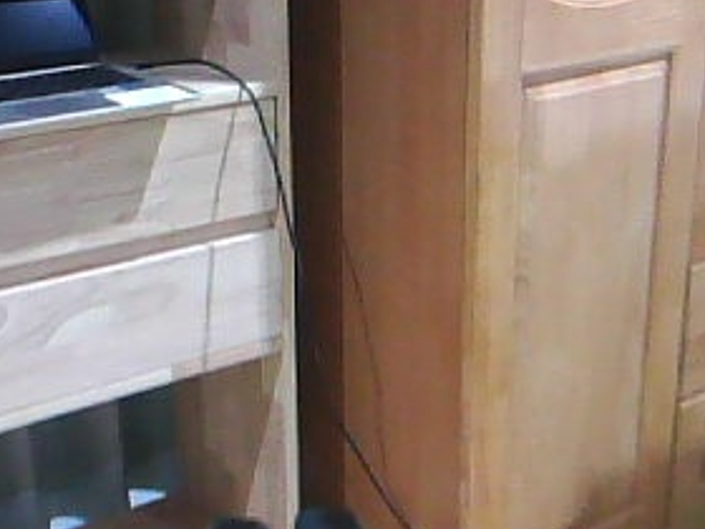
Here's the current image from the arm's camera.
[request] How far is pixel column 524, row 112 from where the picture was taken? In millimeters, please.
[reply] Roughly 1390 millimeters.
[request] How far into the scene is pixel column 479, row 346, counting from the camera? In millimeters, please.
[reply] 1450 millimeters.
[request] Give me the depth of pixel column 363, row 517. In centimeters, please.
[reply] Pixel column 363, row 517 sits about 168.7 centimeters away.
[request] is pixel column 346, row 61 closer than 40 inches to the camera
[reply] nope
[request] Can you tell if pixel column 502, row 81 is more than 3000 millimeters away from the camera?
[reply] nope
